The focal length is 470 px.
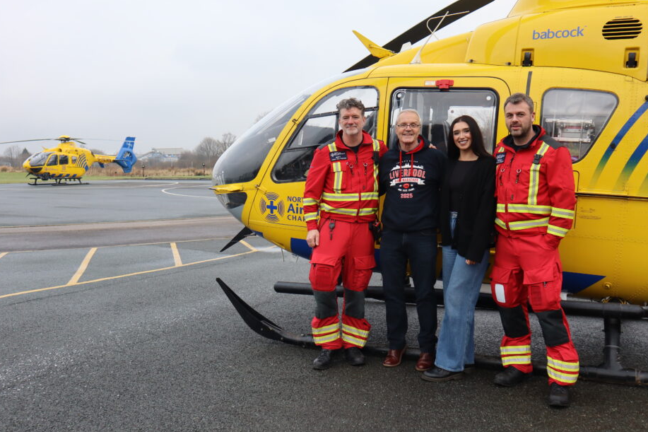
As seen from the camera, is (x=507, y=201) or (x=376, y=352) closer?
(x=507, y=201)

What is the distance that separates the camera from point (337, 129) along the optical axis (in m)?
4.16

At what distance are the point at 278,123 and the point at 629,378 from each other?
3.46 m

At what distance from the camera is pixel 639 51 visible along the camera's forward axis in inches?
139

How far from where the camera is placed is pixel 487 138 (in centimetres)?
367

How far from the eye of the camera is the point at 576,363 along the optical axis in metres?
3.19

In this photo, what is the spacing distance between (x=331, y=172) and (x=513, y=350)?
6.19 feet

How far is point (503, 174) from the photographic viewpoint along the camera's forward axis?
3.20 meters

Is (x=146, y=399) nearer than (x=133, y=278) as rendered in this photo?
Yes

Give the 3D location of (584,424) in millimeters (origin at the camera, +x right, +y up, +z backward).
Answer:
(1639, -1314, -2997)

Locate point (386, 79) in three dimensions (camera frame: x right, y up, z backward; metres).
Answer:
(0.53, 1.14, -3.95)

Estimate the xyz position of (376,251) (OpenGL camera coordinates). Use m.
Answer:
(0.44, -0.30, -3.96)

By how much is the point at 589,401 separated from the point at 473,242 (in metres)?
1.37

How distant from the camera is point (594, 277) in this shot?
3.48m

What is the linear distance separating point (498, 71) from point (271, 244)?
687 cm

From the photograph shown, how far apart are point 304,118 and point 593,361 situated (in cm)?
330

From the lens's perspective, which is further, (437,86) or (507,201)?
(437,86)

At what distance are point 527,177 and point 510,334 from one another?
116 cm

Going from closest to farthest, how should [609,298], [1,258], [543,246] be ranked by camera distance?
1. [543,246]
2. [609,298]
3. [1,258]

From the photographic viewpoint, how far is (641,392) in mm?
3433

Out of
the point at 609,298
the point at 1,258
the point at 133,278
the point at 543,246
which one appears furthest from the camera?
the point at 1,258

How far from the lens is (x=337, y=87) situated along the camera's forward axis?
422 centimetres

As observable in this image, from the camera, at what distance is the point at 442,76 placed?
3798 mm
